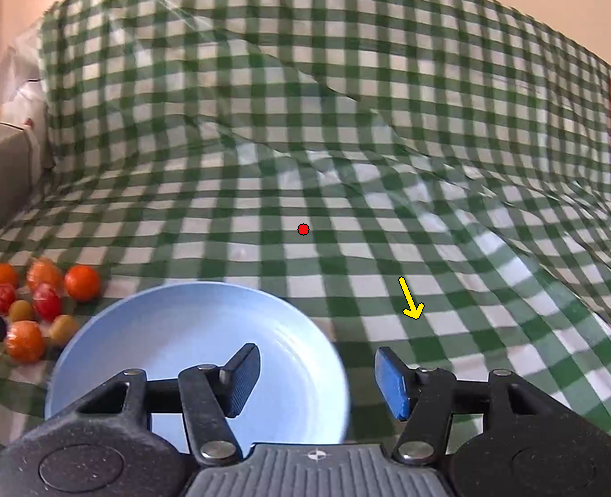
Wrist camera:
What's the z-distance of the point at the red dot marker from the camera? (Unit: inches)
15.7
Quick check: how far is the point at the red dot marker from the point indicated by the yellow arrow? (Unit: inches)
6.7
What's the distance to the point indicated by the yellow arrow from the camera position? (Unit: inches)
11.4
